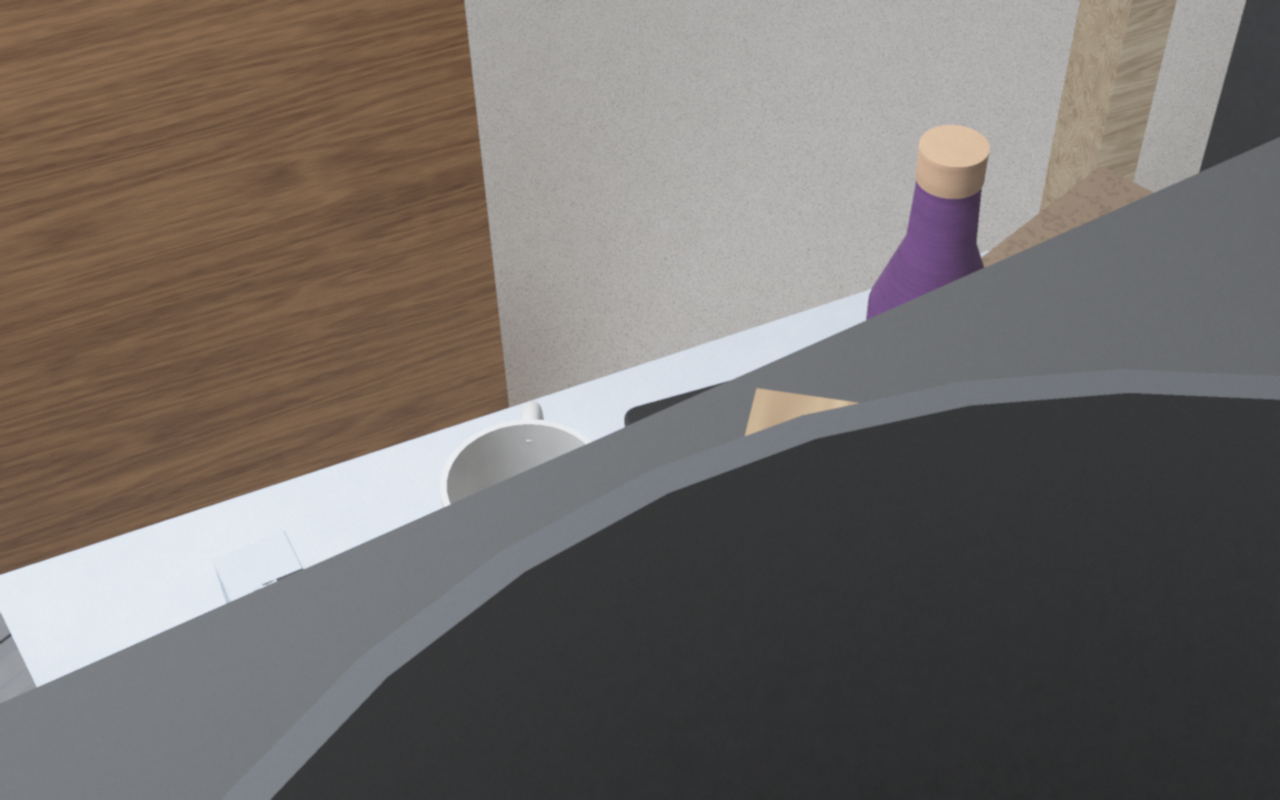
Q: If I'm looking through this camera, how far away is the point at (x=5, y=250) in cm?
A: Roughly 135.9 centimetres.
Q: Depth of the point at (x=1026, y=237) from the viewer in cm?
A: Roughly 88.4 centimetres.
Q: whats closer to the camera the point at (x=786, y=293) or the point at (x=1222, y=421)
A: The point at (x=1222, y=421).
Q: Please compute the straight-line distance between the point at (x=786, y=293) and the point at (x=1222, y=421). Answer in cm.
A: Roughly 207.7 centimetres.
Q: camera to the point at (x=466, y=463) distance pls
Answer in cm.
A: Roughly 81.0 centimetres.
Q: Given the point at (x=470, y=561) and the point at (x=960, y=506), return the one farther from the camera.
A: The point at (x=470, y=561).
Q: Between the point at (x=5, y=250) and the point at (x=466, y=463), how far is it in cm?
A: Roughly 71.6 centimetres.
